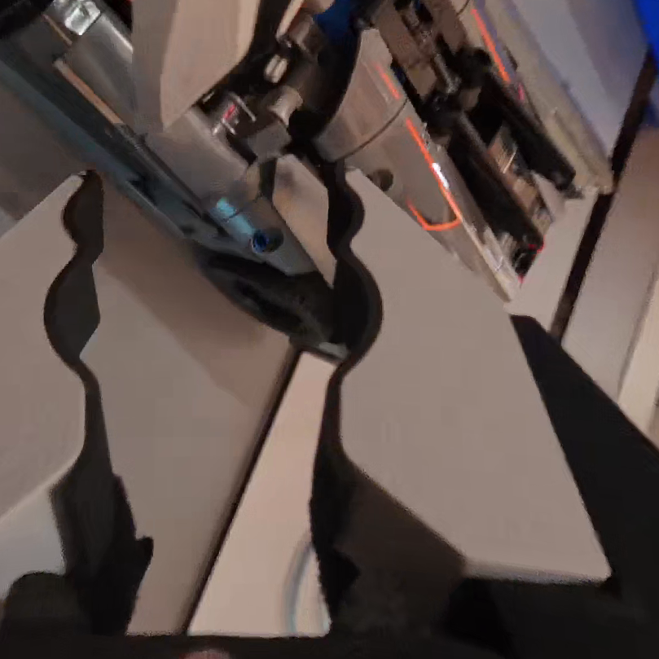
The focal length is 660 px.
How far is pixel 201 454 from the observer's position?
230 millimetres

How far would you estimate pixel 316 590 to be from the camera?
27.7 cm

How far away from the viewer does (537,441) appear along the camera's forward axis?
8.2 cm

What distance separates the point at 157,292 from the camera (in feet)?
0.661

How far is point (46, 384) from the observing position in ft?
0.253

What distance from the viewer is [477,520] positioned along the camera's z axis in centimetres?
7.3

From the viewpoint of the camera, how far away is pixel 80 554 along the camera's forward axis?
0.250 feet

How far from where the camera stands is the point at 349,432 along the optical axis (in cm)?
7.9
